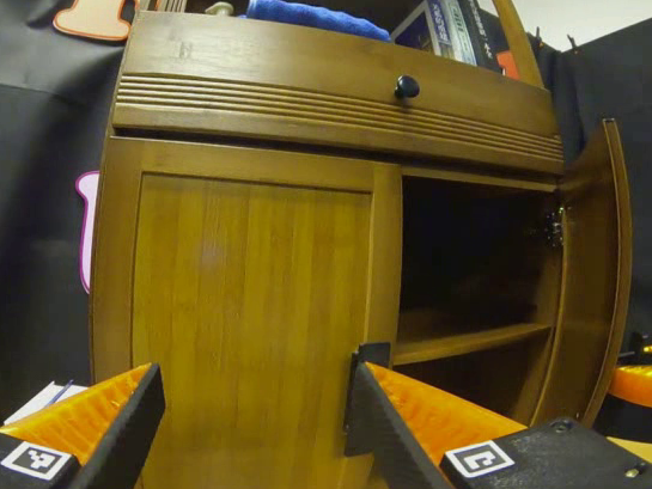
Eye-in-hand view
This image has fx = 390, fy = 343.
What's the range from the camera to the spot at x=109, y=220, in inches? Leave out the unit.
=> 10.0
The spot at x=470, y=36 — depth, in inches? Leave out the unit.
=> 20.9
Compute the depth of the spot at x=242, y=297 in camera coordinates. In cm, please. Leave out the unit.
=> 29.9
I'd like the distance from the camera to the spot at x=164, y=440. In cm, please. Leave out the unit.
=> 27.7
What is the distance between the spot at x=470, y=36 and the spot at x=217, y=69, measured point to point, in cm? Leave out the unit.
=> 48.1
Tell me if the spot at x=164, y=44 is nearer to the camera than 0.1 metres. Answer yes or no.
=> No
